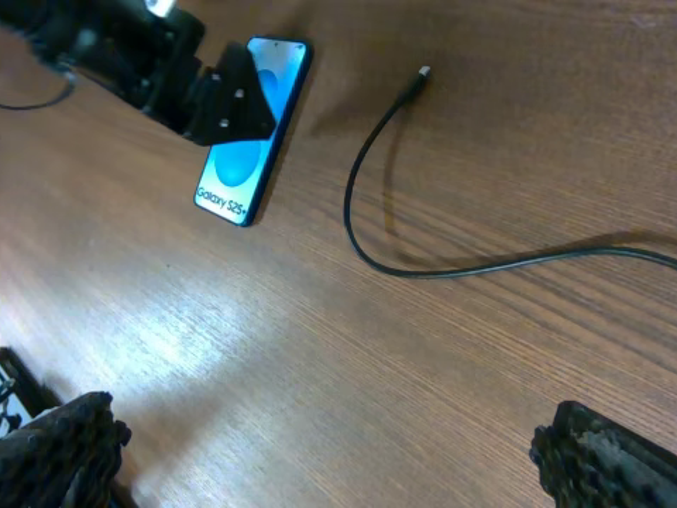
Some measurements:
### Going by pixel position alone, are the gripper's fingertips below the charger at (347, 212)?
Yes.

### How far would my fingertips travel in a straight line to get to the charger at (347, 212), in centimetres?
I'd put it at 23.1 centimetres.

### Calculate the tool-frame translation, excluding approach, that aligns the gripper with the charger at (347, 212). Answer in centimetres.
Move the gripper 0.7 centimetres to the right and 3.5 centimetres down.

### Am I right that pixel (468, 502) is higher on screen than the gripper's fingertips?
No.

